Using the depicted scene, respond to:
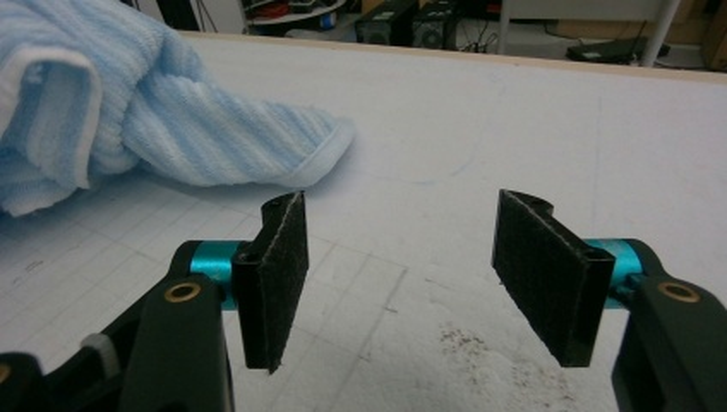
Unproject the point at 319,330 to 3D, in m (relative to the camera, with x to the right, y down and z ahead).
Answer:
(-0.018, 0.052, 0.155)

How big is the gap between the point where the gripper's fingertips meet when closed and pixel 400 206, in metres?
0.096

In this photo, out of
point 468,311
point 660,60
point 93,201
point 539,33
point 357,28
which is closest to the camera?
point 468,311

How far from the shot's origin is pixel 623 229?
7.10 inches

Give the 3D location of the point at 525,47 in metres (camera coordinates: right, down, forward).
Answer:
(0.908, -0.884, 2.073)

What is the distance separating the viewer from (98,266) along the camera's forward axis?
0.194 metres

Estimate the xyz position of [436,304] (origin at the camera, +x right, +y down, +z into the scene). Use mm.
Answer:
(31, 42, 159)

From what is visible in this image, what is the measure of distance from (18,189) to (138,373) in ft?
0.749

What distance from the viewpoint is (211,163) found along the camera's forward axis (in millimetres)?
215

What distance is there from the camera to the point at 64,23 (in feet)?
0.639

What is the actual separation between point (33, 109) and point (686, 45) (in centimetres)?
253.0

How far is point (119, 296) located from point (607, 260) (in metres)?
0.199

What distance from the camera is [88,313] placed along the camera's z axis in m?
0.172

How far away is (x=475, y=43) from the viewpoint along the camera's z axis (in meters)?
2.016

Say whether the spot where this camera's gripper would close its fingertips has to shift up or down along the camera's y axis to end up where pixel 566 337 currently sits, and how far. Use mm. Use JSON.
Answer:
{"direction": "down", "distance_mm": 19}

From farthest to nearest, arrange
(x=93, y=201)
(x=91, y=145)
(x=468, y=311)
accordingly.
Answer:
(x=93, y=201) > (x=91, y=145) > (x=468, y=311)

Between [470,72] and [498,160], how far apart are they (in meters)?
0.139

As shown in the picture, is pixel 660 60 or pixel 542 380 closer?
pixel 542 380

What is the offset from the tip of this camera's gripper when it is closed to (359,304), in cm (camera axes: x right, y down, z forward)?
(-1.1, 3.7, 5.0)

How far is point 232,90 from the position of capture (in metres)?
0.358

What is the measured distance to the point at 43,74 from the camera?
0.605ft

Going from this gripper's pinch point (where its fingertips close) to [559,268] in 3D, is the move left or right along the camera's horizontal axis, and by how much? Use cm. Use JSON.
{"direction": "right", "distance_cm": 3.1}

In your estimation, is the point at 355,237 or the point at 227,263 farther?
the point at 355,237

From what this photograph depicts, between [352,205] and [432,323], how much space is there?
0.085 meters

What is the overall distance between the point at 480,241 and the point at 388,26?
1.552m

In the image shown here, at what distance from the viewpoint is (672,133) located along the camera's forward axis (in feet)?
0.777

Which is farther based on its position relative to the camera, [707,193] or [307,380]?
[707,193]
